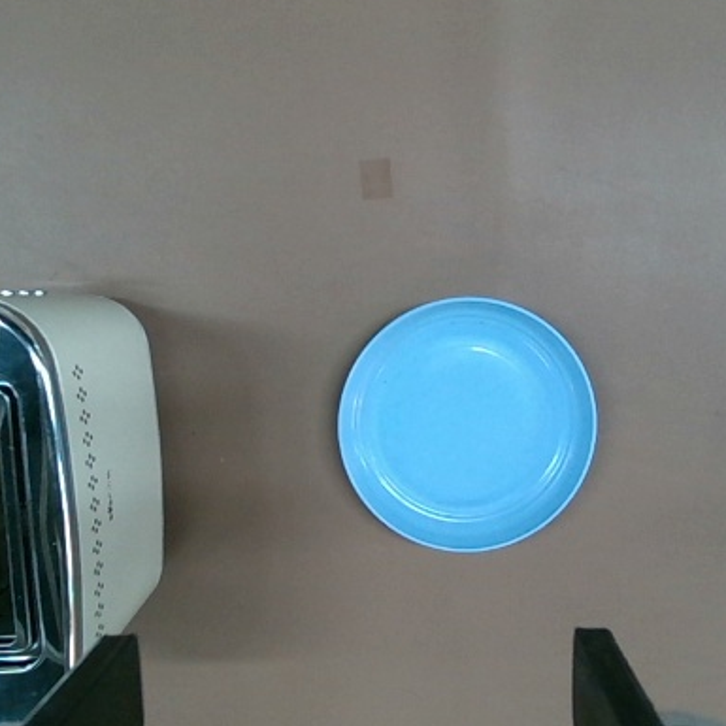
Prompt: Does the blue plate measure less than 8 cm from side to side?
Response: no

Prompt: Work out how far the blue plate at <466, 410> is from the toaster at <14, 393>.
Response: roughly 31.8 cm

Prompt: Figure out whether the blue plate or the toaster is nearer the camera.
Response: the toaster

